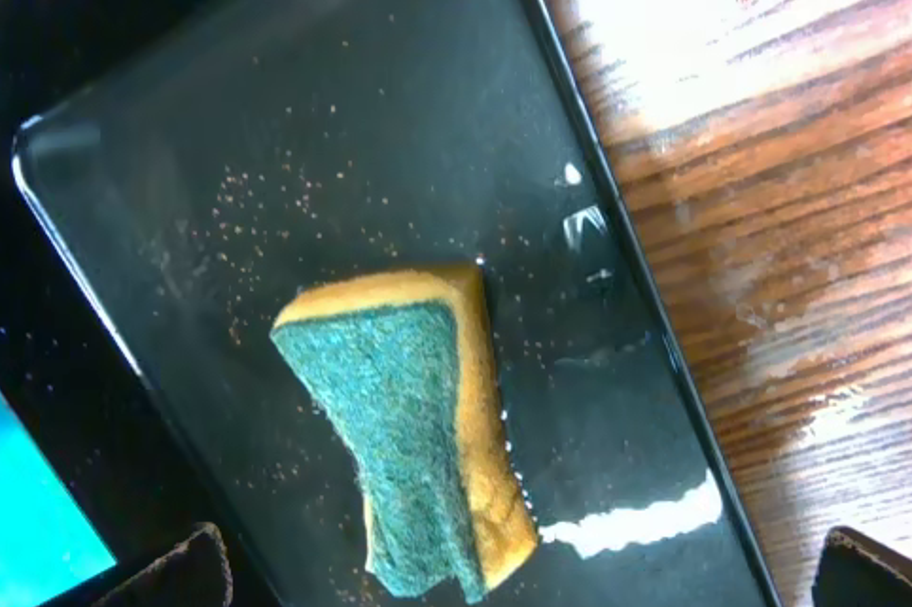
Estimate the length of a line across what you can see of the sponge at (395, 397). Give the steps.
Actual size ≈ 9.0 cm
Endpoints: (369, 277), (436, 584)
Apparent size = √((436 - 369)² + (584 - 277)²) = 314 px
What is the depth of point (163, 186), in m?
0.185
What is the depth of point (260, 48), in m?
0.164
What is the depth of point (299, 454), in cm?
20.9
